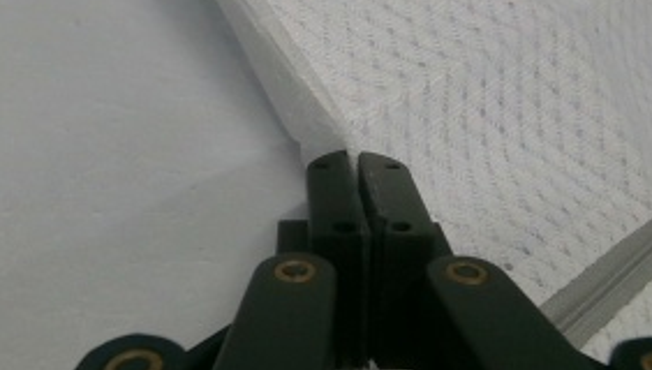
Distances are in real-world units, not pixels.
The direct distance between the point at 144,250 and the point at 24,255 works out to 2 cm.
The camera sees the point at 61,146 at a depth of 10 cm.
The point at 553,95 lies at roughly 15 cm from the camera.
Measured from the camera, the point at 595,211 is 14 cm away.
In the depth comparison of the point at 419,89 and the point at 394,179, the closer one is the point at 394,179.
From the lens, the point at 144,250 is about 10 cm away.
